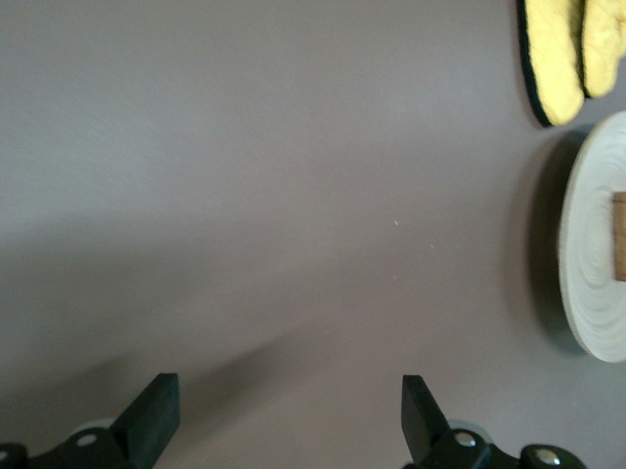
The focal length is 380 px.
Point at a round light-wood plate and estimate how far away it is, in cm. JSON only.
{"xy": [597, 264], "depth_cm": 45.6}
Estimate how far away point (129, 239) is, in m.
0.206
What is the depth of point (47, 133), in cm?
18.5
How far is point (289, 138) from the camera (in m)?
0.251
